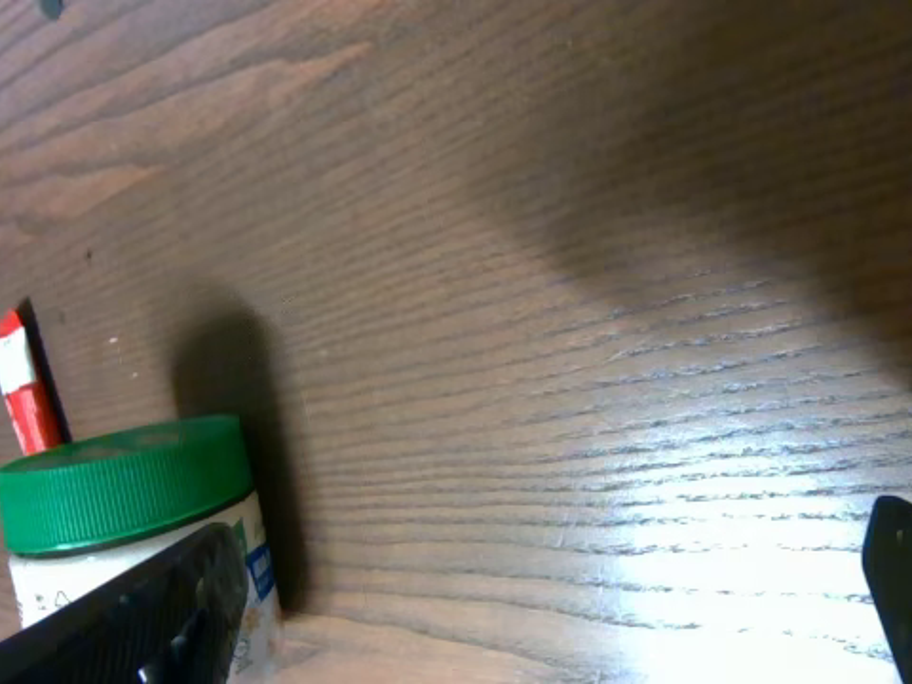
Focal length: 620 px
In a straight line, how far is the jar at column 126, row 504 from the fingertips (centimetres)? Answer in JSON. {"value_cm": 13.6}
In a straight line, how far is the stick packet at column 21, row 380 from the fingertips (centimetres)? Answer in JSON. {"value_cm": 29.3}
